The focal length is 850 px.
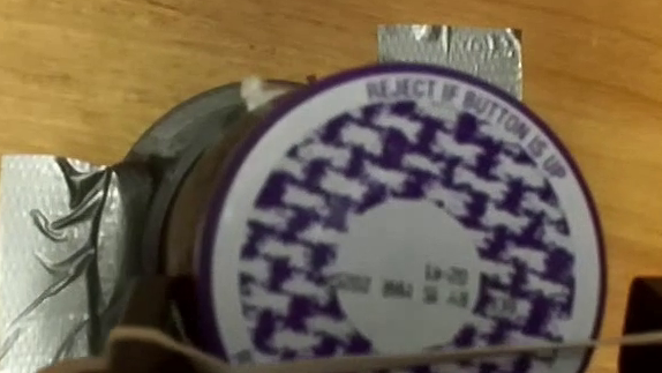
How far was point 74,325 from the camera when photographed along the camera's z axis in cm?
25.2

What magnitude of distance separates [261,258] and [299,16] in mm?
155

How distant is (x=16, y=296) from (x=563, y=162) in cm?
17.5

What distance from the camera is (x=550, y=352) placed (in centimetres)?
13.6

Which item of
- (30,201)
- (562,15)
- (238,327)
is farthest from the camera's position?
(562,15)

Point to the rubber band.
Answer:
[424,357]

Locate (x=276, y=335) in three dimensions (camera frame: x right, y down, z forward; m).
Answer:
(-0.008, 0.023, 0.128)

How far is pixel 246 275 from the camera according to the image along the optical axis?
0.421ft

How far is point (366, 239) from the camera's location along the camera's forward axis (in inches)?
5.18

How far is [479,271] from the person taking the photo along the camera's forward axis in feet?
0.440

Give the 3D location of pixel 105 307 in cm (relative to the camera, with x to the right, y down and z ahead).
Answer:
(-6.9, 3.7, 25.3)

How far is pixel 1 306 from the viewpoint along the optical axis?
9.72 inches

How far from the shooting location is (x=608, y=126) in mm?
292

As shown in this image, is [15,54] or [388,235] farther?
[15,54]

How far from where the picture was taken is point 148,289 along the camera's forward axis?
0.143 meters

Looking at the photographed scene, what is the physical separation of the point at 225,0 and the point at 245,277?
0.512 feet

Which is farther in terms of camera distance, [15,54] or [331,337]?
[15,54]

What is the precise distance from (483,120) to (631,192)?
0.574 ft
